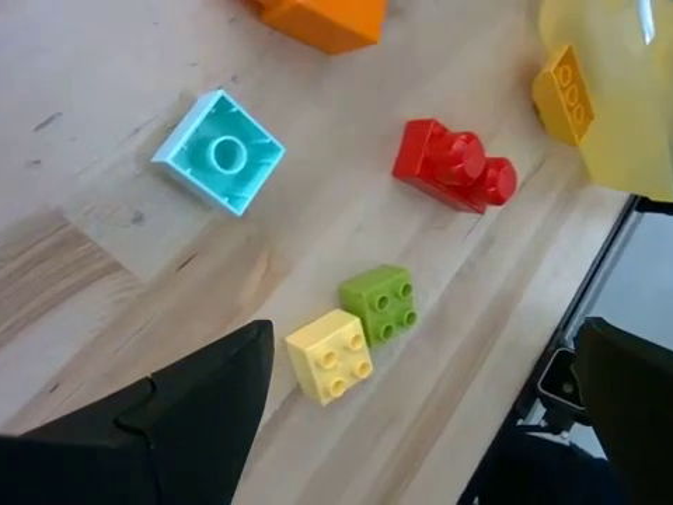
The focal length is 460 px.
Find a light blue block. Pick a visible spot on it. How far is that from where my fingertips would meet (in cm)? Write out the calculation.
Where the fingertips would meet: at (423, 336), depth ≈ 11.0 cm
Light blue block: at (220, 147), depth ≈ 16.2 cm
Forward = object depth − fingertip depth = 16.2 − 11.0 = 5.2 cm
Right of the fingertips ≈ -6.7 cm
Down from the fingertips ≈ -5.8 cm
Straight-line distance = √(forward² + right² + down²) = √(5.2² + (-6.7)² + (-5.8)²) = 10.3 cm
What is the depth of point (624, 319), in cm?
276.5
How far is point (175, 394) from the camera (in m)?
0.068
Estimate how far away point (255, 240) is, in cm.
19.6
